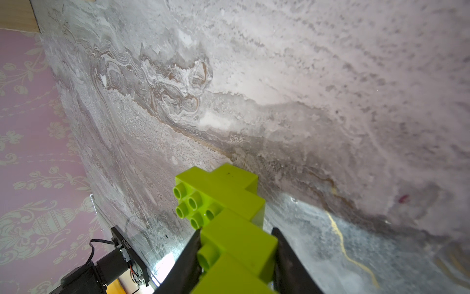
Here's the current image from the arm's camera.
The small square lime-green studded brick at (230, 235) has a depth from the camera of 7.7 centimeters.
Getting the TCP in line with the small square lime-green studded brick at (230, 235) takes 0.3 centimeters to the left and 1.7 centimeters up.
